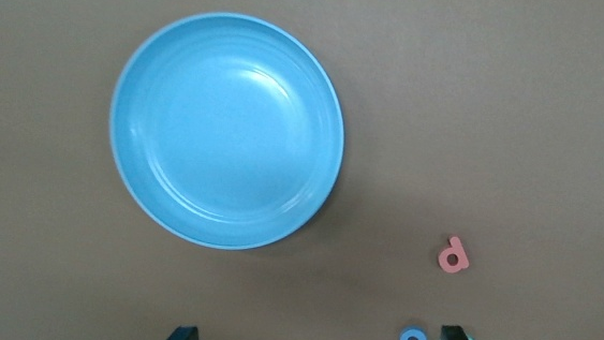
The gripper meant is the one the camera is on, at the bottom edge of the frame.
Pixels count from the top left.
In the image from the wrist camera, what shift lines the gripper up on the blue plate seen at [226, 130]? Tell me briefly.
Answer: 9.6 centimetres left and 8.7 centimetres up.
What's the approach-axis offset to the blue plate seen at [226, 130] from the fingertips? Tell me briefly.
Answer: Something like 21.3 centimetres.
